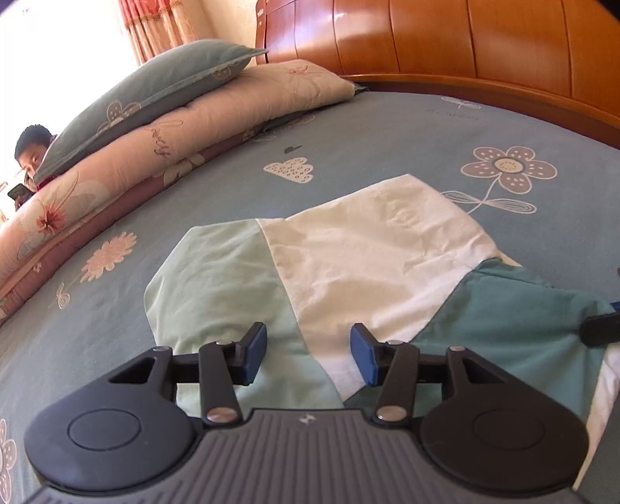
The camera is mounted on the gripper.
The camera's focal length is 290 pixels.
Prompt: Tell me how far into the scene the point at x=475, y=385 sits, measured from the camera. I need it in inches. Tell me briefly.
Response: Depth: 2.5 inches.

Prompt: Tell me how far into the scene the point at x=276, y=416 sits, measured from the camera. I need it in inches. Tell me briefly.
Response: Depth: 2.4 inches.

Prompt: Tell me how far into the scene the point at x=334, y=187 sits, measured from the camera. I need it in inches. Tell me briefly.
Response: Depth: 15.9 inches.

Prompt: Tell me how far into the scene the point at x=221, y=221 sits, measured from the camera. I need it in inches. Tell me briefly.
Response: Depth: 16.7 inches.

